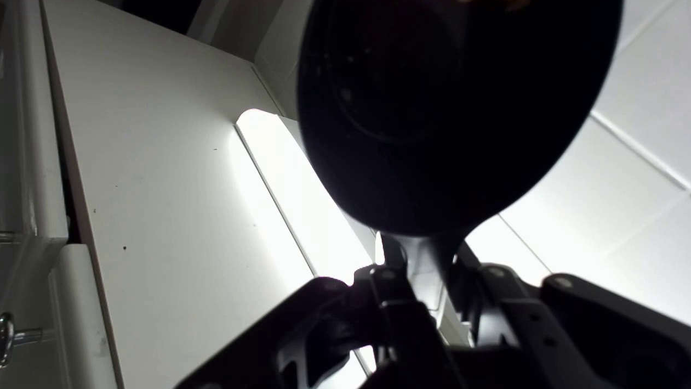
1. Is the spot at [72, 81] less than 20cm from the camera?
No
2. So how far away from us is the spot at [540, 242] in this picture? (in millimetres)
About 358mm
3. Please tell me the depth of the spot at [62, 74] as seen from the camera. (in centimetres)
About 34.3cm
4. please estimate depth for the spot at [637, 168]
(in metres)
About 0.309m
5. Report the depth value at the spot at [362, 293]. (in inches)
About 4.8in
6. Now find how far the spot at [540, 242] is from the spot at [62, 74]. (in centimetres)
About 43.9cm
